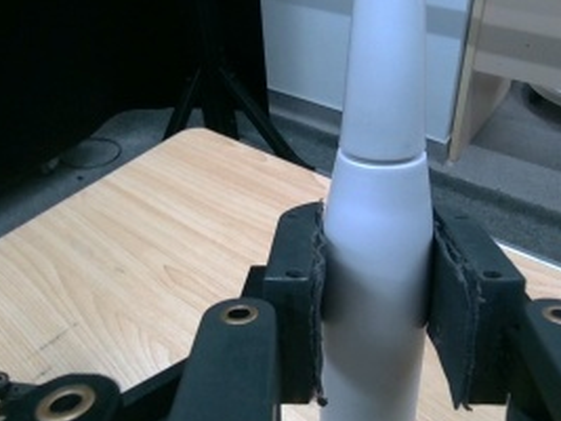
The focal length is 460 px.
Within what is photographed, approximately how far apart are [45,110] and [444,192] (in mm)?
1186

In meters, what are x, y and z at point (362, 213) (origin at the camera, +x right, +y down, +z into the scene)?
(0.015, 0.001, 0.083)

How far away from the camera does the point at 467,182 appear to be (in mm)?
1359

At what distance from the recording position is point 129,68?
5.005ft

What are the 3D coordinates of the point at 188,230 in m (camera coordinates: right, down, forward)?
(-0.085, 0.019, 0.442)

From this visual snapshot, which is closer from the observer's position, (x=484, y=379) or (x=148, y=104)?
(x=484, y=379)

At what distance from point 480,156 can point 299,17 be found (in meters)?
0.759

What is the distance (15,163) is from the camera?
136.6 cm

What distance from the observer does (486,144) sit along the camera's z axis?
149.1cm

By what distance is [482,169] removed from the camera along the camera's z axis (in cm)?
139.2

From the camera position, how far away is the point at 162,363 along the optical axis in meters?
0.338

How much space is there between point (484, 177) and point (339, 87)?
58.0cm

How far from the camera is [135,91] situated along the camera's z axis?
62.24 inches

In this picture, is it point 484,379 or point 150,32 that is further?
point 150,32

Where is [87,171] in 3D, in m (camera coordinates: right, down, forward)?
(-0.623, -0.126, 1.571)

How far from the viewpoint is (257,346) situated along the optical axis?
0.208 feet

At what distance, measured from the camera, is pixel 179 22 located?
1.616 metres

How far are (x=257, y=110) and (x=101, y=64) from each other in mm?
483

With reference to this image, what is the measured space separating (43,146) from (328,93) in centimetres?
91.3

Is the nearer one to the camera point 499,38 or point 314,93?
point 499,38

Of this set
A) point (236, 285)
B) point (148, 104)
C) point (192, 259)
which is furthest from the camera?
point (148, 104)

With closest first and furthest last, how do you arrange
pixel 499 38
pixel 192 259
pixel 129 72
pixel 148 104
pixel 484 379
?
pixel 484 379 → pixel 192 259 → pixel 499 38 → pixel 129 72 → pixel 148 104

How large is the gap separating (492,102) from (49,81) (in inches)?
55.69
